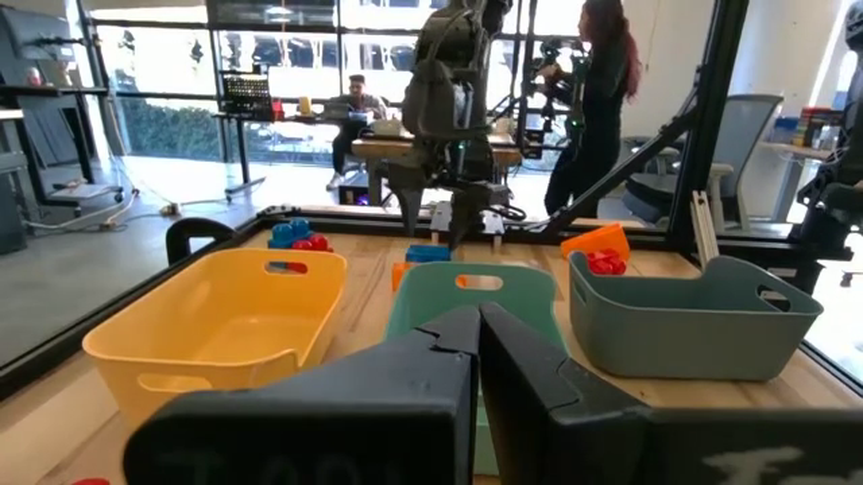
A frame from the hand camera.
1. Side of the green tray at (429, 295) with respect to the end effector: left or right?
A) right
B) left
B
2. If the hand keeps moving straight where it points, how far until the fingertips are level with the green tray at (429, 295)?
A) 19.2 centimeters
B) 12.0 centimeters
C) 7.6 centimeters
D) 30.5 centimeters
D
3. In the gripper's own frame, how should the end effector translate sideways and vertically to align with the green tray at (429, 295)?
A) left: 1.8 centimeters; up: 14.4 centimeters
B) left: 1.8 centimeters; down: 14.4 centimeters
B
